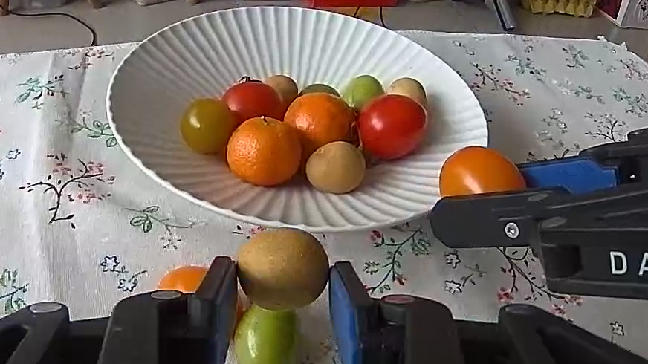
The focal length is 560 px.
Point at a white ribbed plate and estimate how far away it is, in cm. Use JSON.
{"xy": [196, 57], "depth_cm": 34.2}
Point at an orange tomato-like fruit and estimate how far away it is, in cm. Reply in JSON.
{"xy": [473, 168], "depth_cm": 18.7}
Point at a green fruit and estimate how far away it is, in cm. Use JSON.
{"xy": [267, 336], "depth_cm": 20.2}
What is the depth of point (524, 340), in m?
0.08
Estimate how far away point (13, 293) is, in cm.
22.6
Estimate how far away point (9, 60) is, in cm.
37.1
